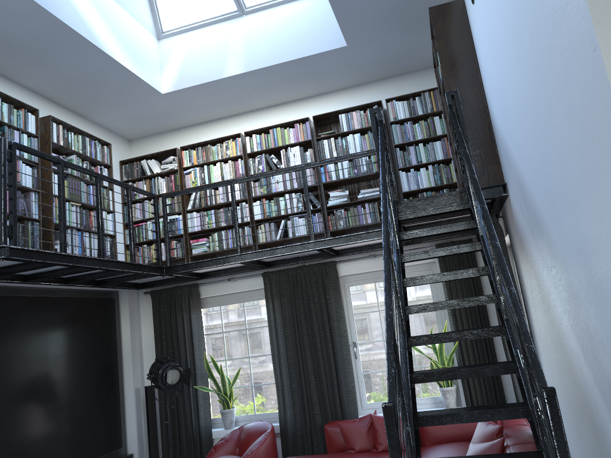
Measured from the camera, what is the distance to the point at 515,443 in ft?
13.1

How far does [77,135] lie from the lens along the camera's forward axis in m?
5.91

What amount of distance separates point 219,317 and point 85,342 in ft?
5.24

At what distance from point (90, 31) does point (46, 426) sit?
3864 mm

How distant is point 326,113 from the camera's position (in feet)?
21.0

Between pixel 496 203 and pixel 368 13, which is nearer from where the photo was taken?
pixel 496 203

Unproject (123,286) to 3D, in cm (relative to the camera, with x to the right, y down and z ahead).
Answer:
(-227, 98, 658)

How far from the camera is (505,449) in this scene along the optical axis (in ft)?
13.2

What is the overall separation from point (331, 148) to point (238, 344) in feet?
8.89

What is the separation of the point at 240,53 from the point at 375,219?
2.44m

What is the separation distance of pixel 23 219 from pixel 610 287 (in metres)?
4.86

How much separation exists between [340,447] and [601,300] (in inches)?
165

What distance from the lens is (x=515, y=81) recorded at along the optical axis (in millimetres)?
2899

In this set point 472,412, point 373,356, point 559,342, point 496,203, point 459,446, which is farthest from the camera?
point 373,356

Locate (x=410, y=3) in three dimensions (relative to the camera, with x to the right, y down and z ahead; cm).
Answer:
(100, -195, 504)

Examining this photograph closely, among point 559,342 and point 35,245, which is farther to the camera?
point 35,245

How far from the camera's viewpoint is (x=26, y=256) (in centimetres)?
400

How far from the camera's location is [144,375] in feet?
22.1

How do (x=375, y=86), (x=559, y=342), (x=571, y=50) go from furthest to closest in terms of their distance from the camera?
(x=375, y=86)
(x=559, y=342)
(x=571, y=50)

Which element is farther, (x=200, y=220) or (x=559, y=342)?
(x=200, y=220)

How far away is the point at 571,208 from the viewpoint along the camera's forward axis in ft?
7.27

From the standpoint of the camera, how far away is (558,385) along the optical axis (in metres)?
3.39

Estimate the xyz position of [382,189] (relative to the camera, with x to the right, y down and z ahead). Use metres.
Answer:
(0.50, -0.12, 3.43)
